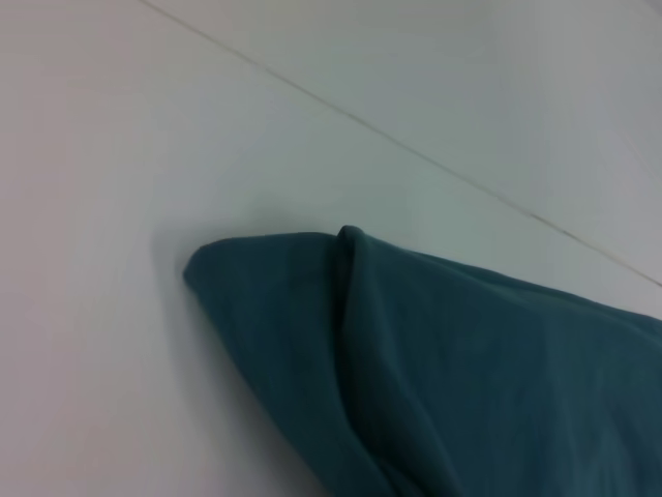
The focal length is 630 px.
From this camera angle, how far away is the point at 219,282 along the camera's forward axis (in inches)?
8.70

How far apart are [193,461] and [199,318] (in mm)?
47

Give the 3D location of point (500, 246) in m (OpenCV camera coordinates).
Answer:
(0.098, -0.003, 0.352)

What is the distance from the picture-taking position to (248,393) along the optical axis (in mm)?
211

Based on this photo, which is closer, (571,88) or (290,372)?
(290,372)

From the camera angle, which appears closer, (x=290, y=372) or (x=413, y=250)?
(x=290, y=372)

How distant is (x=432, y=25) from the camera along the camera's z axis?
0.441 metres

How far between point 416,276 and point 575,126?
30.1 cm

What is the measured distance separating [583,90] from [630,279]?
210 mm

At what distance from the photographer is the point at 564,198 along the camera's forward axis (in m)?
0.433

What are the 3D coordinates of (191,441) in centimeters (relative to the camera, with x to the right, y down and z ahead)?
(-4.0, 5.7, 19.1)

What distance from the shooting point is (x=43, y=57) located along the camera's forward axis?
0.227 m

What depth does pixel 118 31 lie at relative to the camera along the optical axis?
256 mm

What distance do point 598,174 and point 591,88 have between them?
0.131 metres

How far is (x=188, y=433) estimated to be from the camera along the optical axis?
19.2 centimetres

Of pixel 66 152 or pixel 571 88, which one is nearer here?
pixel 66 152

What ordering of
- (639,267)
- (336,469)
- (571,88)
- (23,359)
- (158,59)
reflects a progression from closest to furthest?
(23,359) < (336,469) < (158,59) < (639,267) < (571,88)

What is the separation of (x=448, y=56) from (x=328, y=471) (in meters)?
0.313

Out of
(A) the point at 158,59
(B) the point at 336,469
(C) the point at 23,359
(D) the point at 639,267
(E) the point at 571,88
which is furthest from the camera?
(E) the point at 571,88

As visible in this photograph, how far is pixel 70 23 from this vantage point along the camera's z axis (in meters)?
0.243

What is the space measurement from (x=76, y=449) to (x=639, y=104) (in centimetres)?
65.0

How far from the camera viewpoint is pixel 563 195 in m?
0.433

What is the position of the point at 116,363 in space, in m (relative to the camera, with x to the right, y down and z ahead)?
(-0.062, 0.033, 0.189)
